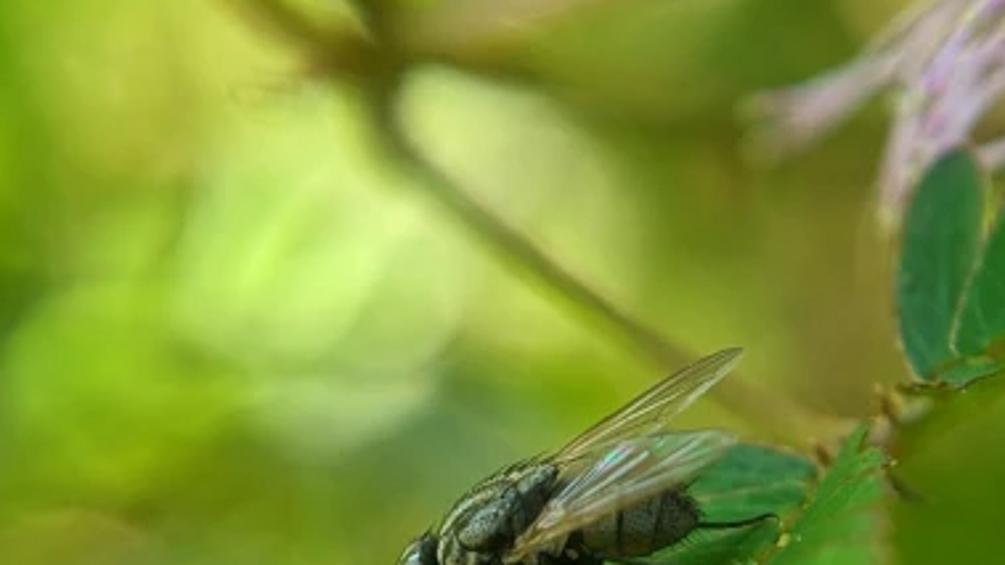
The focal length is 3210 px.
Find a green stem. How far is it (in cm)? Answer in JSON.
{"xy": [547, 266], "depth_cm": 6.7}
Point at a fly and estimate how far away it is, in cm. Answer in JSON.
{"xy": [571, 518], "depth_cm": 5.5}
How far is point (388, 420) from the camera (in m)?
0.09
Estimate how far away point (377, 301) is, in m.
0.09
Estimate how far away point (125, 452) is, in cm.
8.4
